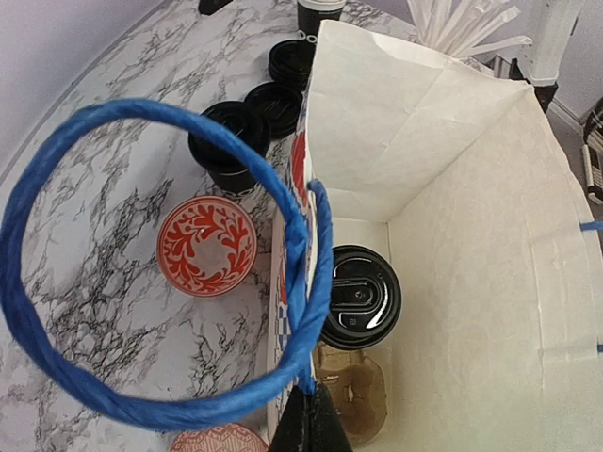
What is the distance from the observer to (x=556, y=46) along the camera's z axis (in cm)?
29.0

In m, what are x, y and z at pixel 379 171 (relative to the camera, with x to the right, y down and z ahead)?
(0.069, -0.058, 0.296)

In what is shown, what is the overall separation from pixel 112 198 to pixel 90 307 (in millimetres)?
157

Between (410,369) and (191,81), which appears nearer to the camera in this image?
(410,369)

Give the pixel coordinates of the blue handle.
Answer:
[303, 312]

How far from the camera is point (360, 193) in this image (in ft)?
1.095

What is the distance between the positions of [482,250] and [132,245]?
406 mm

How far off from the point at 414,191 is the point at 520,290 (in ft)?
0.549

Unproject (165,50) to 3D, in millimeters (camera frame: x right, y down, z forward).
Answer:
(-264, -339, 485)

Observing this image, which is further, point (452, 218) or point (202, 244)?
point (202, 244)

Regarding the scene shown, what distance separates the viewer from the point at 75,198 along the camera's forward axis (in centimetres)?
39.2

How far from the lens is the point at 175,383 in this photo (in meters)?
0.340

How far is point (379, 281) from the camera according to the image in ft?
0.850

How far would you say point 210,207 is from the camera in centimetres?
36.3

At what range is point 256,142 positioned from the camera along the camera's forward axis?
0.307 metres

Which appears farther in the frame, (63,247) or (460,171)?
(63,247)

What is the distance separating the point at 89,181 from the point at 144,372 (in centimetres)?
28.9

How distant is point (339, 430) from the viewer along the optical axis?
0.066m
